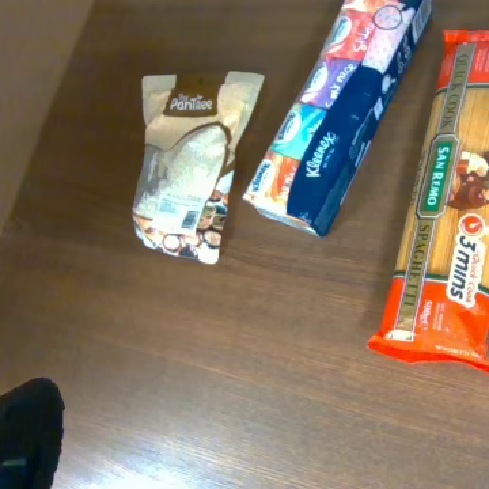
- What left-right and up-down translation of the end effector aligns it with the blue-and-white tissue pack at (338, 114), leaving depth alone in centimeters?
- Centering the claw on the blue-and-white tissue pack at (338, 114) means moving it 3.0 centimetres to the right and 0.3 centimetres up.
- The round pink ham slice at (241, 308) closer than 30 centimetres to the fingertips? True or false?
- I'd need a view that shows the round pink ham slice, and this one doesn't.
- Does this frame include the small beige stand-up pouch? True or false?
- True.
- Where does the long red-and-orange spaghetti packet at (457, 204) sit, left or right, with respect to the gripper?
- To center on the long red-and-orange spaghetti packet at (457, 204), the arm must translate right.
